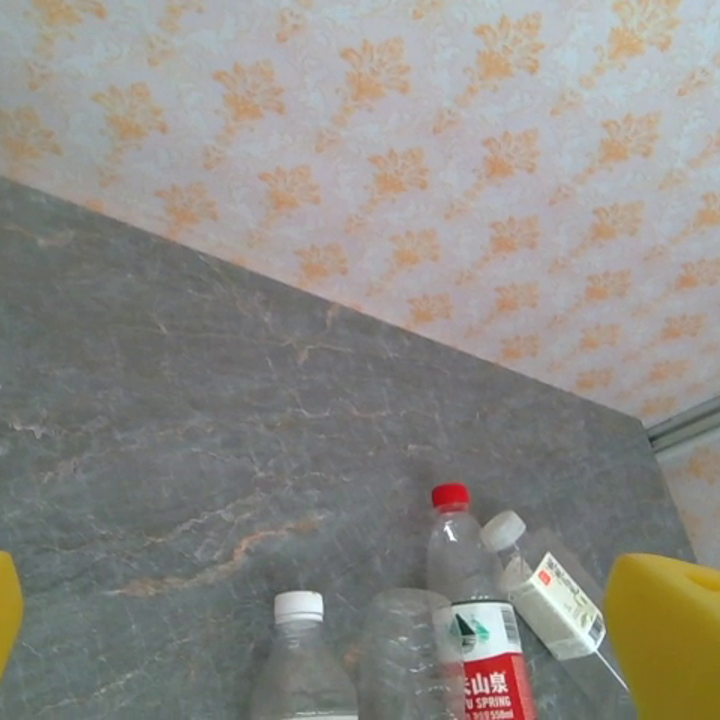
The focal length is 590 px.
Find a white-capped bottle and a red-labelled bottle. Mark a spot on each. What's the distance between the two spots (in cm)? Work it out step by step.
White-capped bottle: at (552, 591), depth ≈ 50.9 cm
Red-labelled bottle: at (462, 566), depth ≈ 46.7 cm
Offset across the image ≈ 9.8 cm
Depth offset = 50.9 - 46.7 = 4.2 cm
Total distance = √(offset across the image² + depth offset²) = √(9.8² + 4.2²) = 10.7 cm
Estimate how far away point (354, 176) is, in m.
0.510
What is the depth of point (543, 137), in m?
0.483
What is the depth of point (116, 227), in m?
0.521
